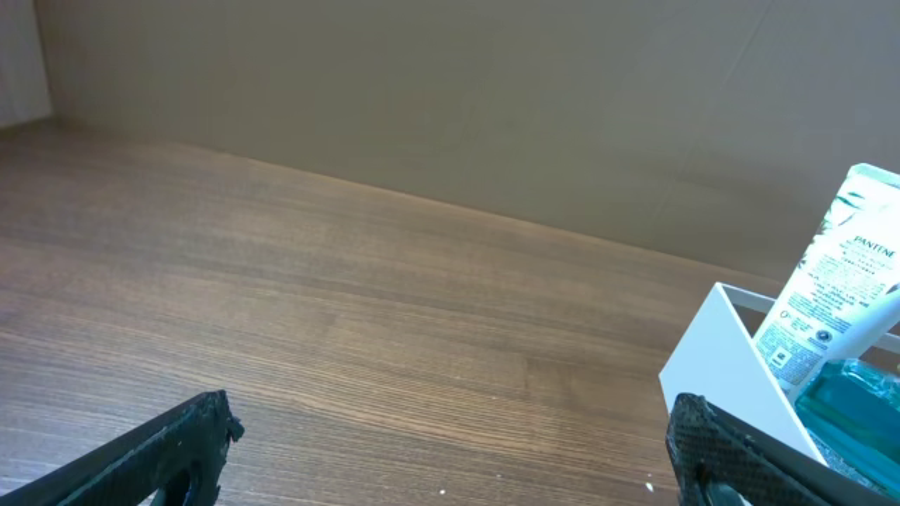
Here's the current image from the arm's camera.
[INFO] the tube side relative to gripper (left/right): right
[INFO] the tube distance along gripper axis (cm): 17.9
